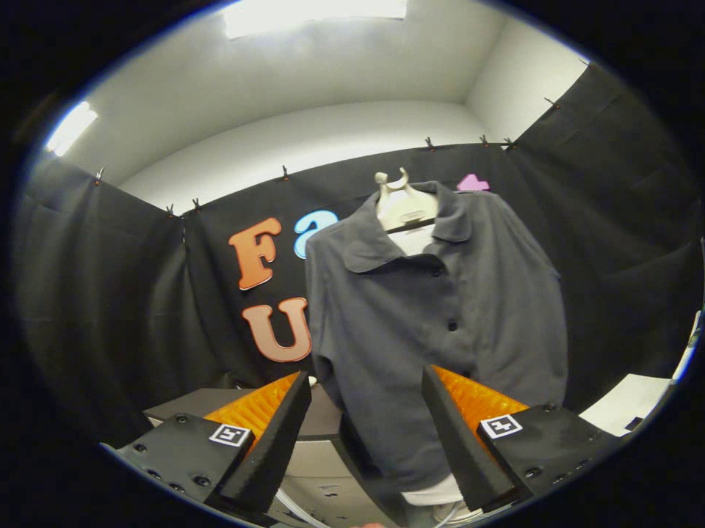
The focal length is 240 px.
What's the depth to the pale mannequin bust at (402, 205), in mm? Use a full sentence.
The estimated depth of the pale mannequin bust at (402, 205) from the camera is 456 millimetres.
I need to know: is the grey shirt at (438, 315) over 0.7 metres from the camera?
No
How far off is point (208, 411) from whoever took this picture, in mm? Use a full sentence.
The distance between the lens and point (208, 411) is 400 millimetres.
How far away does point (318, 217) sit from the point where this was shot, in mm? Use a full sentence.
Point (318, 217) has a depth from the camera of 1182 millimetres.
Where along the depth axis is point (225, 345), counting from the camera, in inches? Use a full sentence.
In camera coordinates, point (225, 345) has a depth of 42.7 inches.
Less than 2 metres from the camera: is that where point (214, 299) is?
Yes
